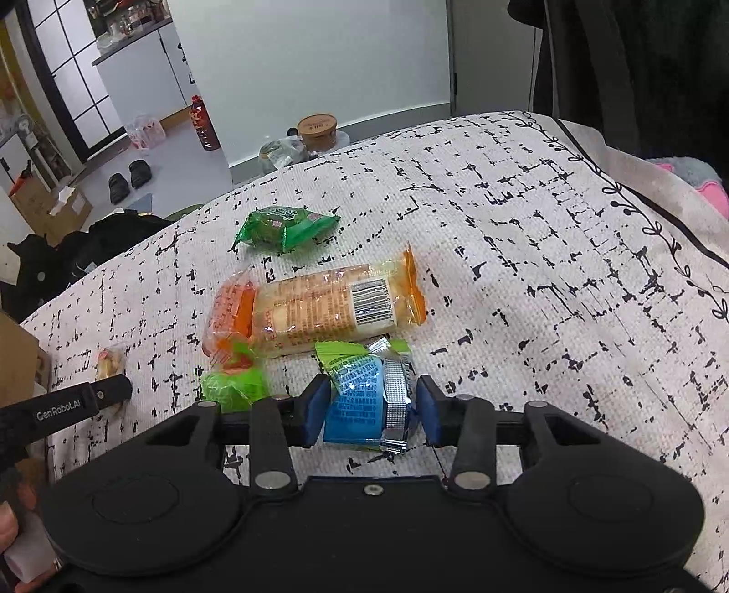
Query: What is the depth value of the point at 186,88, in cm?
Result: Approximately 166.9 cm.
Query: I'd like to know the distance between the point at 465,209 and the light green packet @ 235,383. Report lengths in cm.
Result: Approximately 17.6 cm.
Query: Give a pixel on the orange cracker pack, and its distance along the optical axis in cm.
Result: 319,310, 17.4 cm
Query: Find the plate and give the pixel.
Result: I don't see a plate.
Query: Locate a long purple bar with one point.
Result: I can't tell, because I don't see any long purple bar.
Query: So how far away from us is the dark green packet @ 283,226 in this picture, in cm?
Result: Approximately 21.1 cm.
